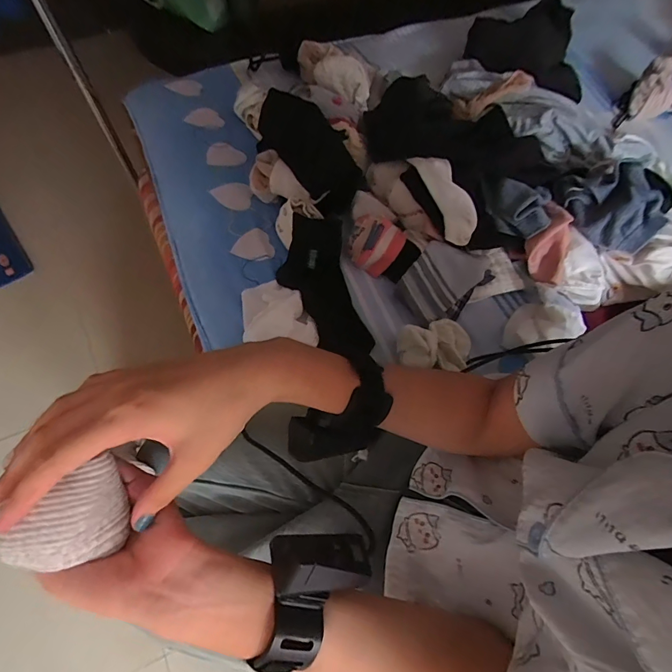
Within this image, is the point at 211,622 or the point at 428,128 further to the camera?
the point at 428,128

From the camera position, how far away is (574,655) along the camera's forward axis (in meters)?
0.20

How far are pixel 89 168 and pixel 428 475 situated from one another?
1.44m

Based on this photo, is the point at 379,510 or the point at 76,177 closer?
the point at 379,510

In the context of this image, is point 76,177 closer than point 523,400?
No

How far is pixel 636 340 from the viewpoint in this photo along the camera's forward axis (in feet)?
0.82

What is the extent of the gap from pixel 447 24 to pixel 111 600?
1.09 m

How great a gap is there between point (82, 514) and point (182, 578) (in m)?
0.07

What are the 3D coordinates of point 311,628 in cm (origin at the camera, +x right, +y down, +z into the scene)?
(-1.6, 18.8, 25.9)

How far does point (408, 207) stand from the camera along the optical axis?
57.3 centimetres

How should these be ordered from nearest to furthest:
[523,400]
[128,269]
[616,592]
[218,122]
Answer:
[616,592], [523,400], [218,122], [128,269]

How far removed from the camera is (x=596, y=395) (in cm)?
27.0

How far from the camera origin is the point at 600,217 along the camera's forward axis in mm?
559

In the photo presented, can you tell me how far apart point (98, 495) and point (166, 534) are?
1.85 inches

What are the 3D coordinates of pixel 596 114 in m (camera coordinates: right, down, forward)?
(0.493, -0.419, 0.765)

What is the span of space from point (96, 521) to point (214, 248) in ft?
1.43

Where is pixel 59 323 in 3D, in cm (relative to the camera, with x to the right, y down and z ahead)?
(-83.8, -3.8, 122.4)

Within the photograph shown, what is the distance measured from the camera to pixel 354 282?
1.892 feet

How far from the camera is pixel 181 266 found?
606 mm

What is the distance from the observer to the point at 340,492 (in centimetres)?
39.3

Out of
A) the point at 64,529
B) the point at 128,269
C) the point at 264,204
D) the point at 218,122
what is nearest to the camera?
the point at 64,529

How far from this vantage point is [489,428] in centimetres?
34.3

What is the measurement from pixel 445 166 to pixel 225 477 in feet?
1.54
